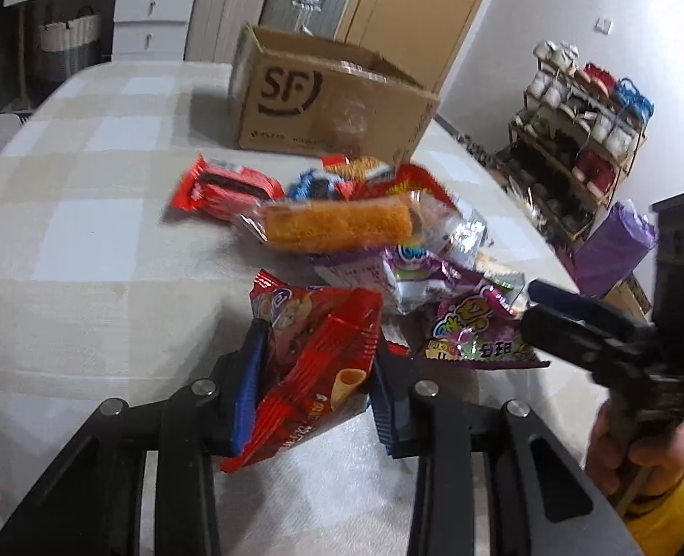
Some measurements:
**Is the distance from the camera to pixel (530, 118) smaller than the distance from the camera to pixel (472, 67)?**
yes

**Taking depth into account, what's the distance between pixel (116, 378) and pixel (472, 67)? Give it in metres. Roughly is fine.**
3.20 m

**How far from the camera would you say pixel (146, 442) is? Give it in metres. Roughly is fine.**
0.06 m

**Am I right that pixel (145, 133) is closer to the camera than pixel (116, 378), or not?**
no

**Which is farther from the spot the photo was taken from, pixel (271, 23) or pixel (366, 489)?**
pixel (271, 23)

